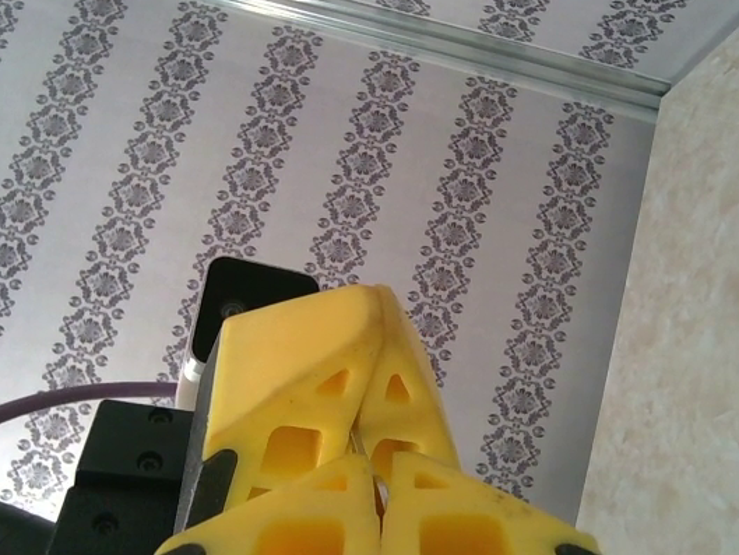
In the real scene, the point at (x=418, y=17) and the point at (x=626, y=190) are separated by 34.9 centimetres, point to point.
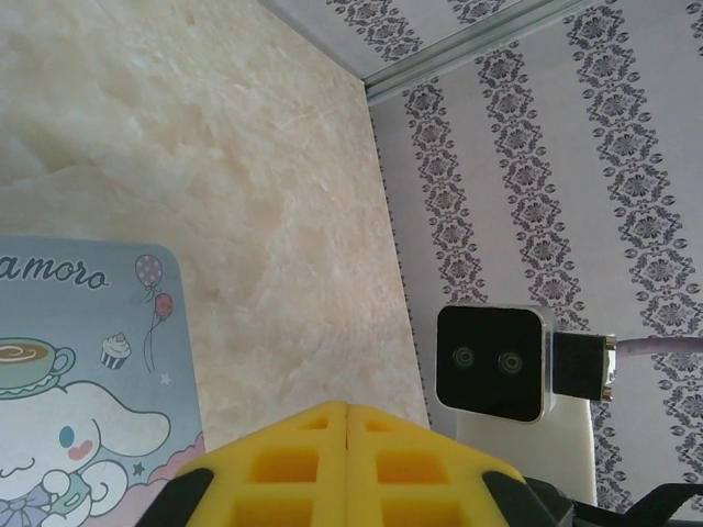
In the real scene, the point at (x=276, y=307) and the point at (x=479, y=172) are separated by 44.9 centimetres, point to point.
